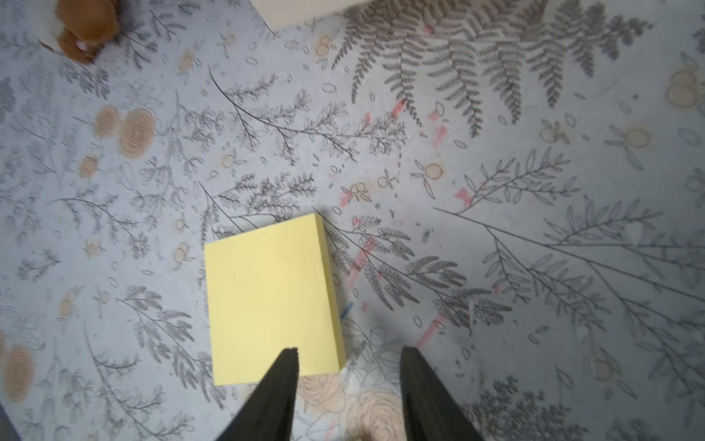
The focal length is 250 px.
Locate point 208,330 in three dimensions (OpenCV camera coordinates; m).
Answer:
(-0.090, 0.065, 0.158)

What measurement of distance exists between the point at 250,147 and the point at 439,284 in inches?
5.67

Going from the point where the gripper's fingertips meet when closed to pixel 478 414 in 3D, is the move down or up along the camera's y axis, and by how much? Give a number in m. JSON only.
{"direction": "down", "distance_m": 0.033}

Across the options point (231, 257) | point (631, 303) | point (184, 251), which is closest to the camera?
point (631, 303)

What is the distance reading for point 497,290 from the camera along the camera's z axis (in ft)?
0.390

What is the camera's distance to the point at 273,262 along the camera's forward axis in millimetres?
140

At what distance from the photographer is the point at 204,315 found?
16.0cm

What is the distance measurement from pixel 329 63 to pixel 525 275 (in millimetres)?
160

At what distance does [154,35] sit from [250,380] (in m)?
0.266

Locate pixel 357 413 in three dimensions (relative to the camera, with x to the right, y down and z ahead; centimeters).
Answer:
(0.4, 9.3, 12.8)

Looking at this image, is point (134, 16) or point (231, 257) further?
point (134, 16)

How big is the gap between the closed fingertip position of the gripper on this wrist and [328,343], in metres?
0.033

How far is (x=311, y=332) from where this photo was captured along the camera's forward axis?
12.9 cm

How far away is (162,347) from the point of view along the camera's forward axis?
0.165m

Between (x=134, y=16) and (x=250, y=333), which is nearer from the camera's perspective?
(x=250, y=333)

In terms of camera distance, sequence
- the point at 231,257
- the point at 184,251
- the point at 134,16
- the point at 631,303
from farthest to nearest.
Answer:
the point at 134,16 → the point at 184,251 → the point at 231,257 → the point at 631,303

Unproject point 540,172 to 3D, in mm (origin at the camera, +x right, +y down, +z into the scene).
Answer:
(94, -22, 121)

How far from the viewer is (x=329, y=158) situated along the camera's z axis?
152 millimetres

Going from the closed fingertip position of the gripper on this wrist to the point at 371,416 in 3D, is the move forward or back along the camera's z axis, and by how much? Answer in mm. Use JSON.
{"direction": "forward", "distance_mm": 31}

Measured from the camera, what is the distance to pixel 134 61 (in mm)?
213

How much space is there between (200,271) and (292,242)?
0.250 feet

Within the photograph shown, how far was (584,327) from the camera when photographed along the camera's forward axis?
0.356ft

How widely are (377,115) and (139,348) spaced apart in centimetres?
21.5

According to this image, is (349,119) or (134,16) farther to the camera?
(134,16)

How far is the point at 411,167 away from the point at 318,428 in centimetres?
14.1

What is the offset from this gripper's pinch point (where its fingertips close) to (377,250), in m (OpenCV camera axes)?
(0.015, -0.035, 0.041)

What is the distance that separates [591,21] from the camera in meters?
0.123
